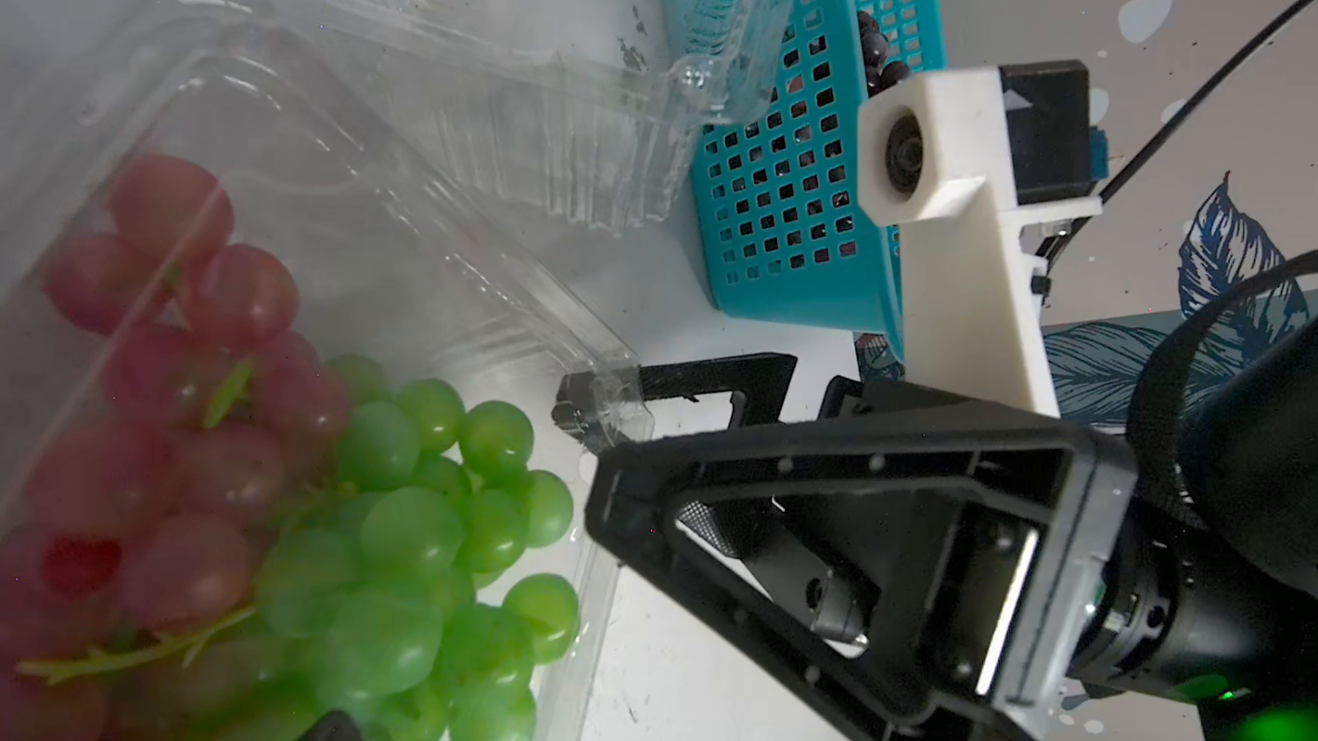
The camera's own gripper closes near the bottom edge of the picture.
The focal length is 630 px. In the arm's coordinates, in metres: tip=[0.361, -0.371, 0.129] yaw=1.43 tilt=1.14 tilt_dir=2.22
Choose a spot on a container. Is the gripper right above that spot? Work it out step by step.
Container: at (584, 8)
Going straight down, the gripper lands at: (284, 664)
Error right in the picture ≈ 0.095 m
Error up in the picture ≈ 0.250 m
Picture right, in the arm's axes = (cos(yaw), sin(yaw)) = (cos(1.43), sin(1.43)) = (0.140, 0.990)
Picture up, in the arm's axes = (-sin(yaw), cos(yaw)) = (-0.990, 0.140)
Move = error right × picture right + error up × picture up = 0.095 × (0.140, 0.990) + 0.250 × (-0.990, 0.140) = (-0.234, 0.129) m
Target = tip + move = (0.361, -0.371) + (-0.234, 0.129) = (0.127, -0.242) m
Length of the move = √((-0.234)² + 0.129²) = 0.267 m
Lined up (within 0.02 m)? 0.267 ≥ 0.02, so no
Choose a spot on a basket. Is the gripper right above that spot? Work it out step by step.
Basket: at (801, 263)
Going straight down, the gripper lands at: (284, 664)
Error right in the picture ≈ 0.191 m
Error up in the picture ≈ 0.152 m
Picture right, in the arm's axes = (cos(yaw), sin(yaw)) = (cos(1.43), sin(1.43)) = (0.140, 0.990)
Picture up, in the arm's axes = (-sin(yaw), cos(yaw)) = (-0.990, 0.140)
Move = error right × picture right + error up × picture up = 0.191 × (0.140, 0.990) + 0.152 × (-0.990, 0.140) = (-0.124, 0.210) m
Target = tip + move = (0.361, -0.371) + (-0.124, 0.210) = (0.237, -0.161) m
Length of the move = √((-0.124)² + 0.210²) = 0.244 m
Lined up (within 0.02 m)? 0.244 ≥ 0.02, so no
